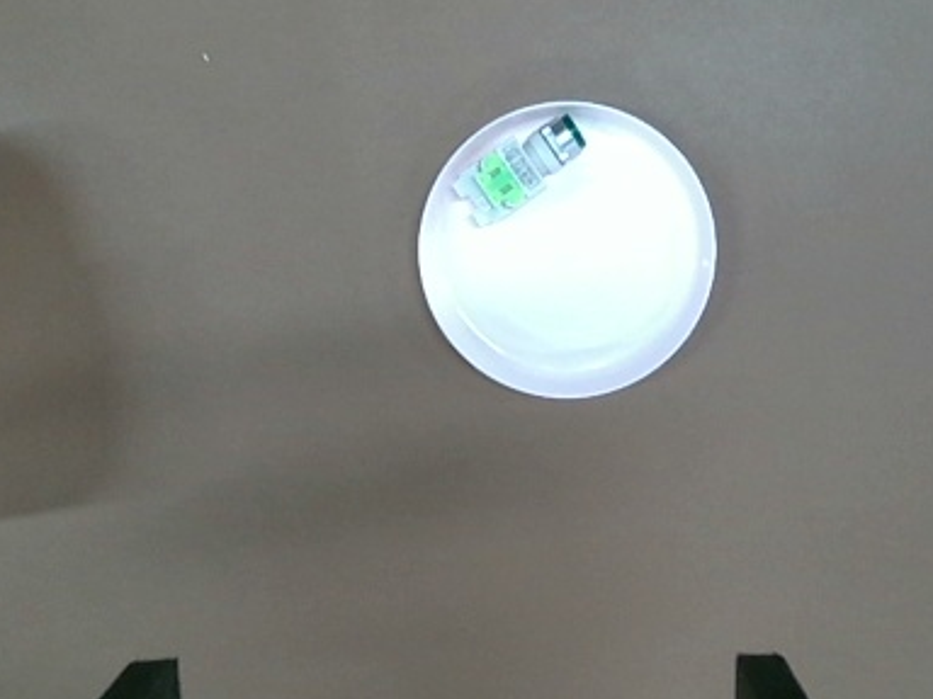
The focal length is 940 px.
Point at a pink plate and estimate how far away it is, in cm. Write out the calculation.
Position in the image: (577, 302)
Endpoints: (419, 251), (715, 251)
Apparent span = 715 - 419 = 296 px
True span ≈ 18.5 cm
Distance = focal length · true span / apparent span = 940 · 18.5 / 296 = 58.8 cm
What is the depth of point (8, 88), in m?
0.60
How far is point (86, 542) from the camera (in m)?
0.65
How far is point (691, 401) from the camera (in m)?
0.61
